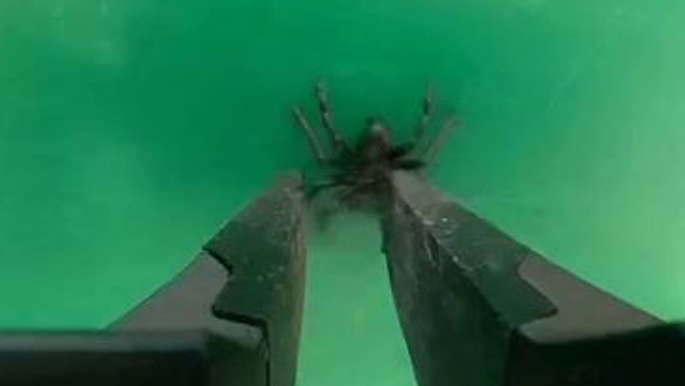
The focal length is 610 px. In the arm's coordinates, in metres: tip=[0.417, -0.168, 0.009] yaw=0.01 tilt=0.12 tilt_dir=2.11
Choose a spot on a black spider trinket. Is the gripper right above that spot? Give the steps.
Black spider trinket: at (366, 159)
Going straight down, the gripper lands at: (362, 202)
Offset right in the picture ≈ 0.000 m
Offset up in the picture ≈ 0.009 m
Picture right, in the arm's axes = (cos(yaw), sin(yaw)) = (cos(0.01), sin(0.01)) = (1.000, 0.010)
Picture up, in the arm's axes = (-sin(yaw), cos(yaw)) = (-0.010, 1.000)
Move = offset right × picture right + offset up × picture up = 0.000 × (1.000, 0.010) + 0.009 × (-0.010, 1.000) = (0.000, 0.009) m
Target = tip + move = (0.417, -0.168) + (0.000, 0.009) = (0.417, -0.159) m
Length of the move = √(0.000² + 0.009²) = 0.009 m
Lined up (within 0.02 m)? 0.009 < 0.02, so yes
